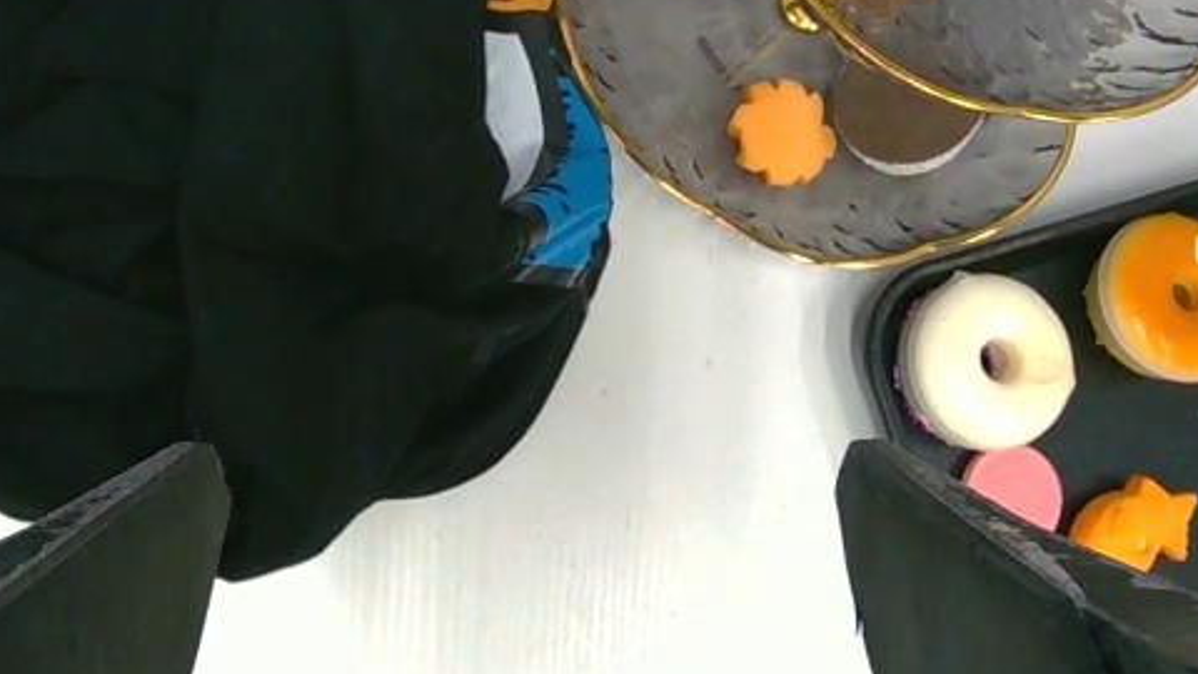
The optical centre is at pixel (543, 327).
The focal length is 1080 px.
Prompt: What is the position of the white donut expressed in the camera frame? Axes: x right, y down, z forward. Answer in meters.
Response: (0.176, 0.018, 0.428)

